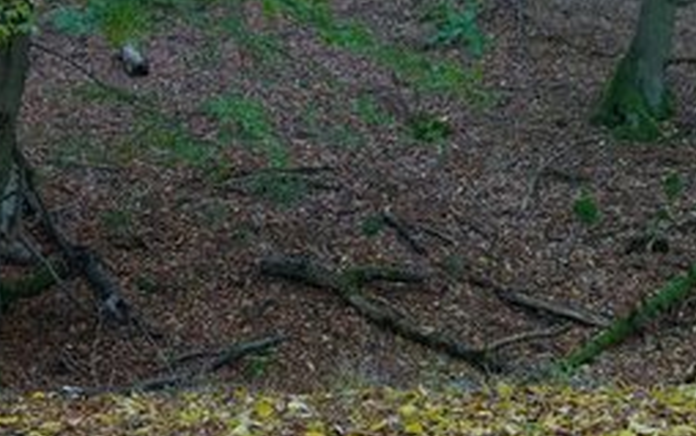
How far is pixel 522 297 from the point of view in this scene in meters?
9.29

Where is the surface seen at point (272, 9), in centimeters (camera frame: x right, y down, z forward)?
(-57, -157, 874)

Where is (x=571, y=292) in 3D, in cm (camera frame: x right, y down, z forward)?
(182, 60, 940)

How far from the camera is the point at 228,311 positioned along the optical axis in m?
9.38

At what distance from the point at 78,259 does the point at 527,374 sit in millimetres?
3883

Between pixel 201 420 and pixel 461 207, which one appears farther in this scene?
pixel 461 207

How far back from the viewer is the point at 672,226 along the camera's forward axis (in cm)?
1005

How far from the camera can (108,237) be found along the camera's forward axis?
10.3 meters

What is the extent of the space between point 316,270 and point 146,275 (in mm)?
1421

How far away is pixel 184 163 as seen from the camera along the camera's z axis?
1157 cm

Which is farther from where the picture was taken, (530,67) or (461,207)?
(530,67)

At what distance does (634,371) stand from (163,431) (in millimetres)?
3576

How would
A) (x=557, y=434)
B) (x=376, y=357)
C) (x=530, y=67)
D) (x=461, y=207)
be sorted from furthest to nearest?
(x=530, y=67) > (x=461, y=207) > (x=376, y=357) > (x=557, y=434)

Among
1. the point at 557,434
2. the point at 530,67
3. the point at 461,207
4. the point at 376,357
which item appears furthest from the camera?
the point at 530,67

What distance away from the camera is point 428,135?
11786 mm

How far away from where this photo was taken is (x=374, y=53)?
9347 mm

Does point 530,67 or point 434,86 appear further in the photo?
point 530,67

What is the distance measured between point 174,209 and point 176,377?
9.05ft

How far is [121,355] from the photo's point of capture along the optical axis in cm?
892

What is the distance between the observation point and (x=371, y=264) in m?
9.82

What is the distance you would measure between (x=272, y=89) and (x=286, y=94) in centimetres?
19

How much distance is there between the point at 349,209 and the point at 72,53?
4.73 metres

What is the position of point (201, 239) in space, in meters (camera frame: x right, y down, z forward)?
(-1.28, 0.19, 10.33)
